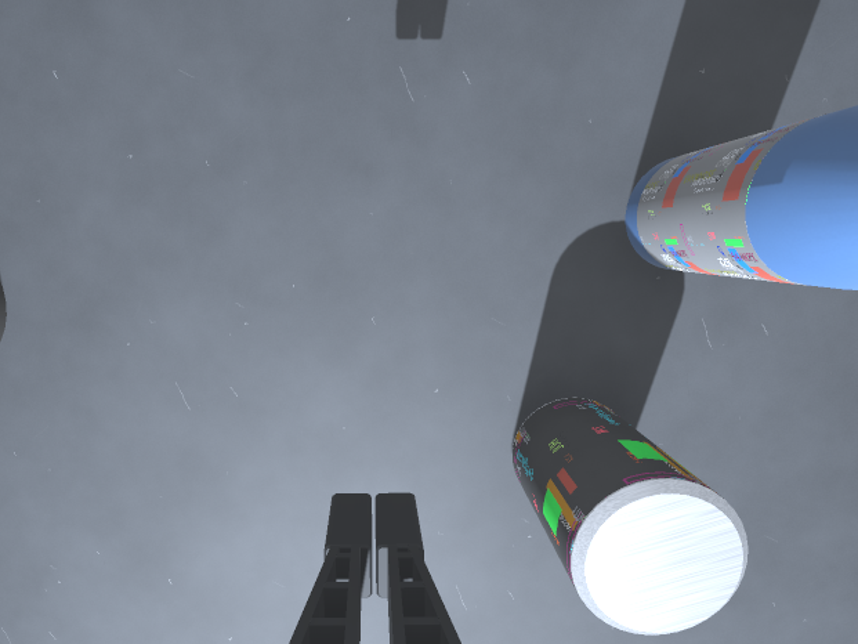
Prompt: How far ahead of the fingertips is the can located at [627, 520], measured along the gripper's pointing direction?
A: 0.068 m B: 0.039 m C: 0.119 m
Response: A

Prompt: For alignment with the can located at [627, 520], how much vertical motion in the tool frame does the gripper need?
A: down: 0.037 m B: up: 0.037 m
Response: A

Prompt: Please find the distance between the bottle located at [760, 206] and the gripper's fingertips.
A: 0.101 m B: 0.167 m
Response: B

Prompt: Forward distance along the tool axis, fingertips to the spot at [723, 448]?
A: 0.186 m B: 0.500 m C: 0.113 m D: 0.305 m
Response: A

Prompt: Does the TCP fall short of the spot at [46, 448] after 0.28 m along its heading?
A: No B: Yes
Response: A

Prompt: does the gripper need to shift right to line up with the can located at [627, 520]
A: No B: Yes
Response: B

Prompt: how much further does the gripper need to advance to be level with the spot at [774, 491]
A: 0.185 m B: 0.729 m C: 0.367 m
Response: A

